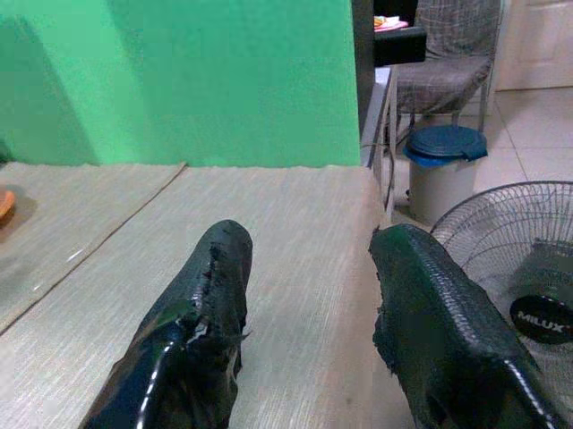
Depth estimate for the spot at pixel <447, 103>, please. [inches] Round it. approximately 51 in
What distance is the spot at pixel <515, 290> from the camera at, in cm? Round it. approximately 65 cm
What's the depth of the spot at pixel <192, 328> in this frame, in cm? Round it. approximately 6 cm
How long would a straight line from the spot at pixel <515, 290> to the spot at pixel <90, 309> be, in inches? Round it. approximately 27 in
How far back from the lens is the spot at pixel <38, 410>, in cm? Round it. approximately 19 cm
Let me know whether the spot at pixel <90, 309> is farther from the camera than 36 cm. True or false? false
